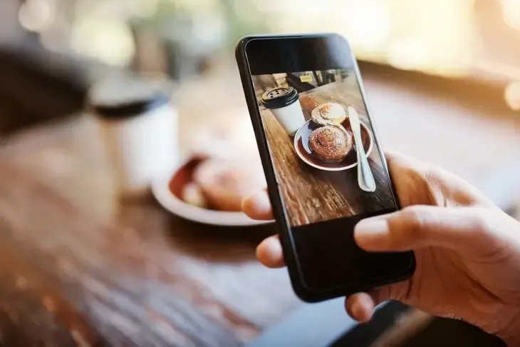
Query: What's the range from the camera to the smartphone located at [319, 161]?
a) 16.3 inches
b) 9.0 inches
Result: a) 16.3 inches
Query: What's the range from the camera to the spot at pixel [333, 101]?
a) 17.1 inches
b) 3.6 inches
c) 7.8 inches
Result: a) 17.1 inches
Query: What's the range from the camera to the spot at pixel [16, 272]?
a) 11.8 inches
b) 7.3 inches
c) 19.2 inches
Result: c) 19.2 inches
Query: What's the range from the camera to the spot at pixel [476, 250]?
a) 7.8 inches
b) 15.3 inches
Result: b) 15.3 inches
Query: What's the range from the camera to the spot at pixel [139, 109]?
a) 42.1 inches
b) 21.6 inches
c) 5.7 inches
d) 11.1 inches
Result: b) 21.6 inches
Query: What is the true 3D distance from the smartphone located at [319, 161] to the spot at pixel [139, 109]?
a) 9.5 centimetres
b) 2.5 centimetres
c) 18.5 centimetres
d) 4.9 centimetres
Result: c) 18.5 centimetres
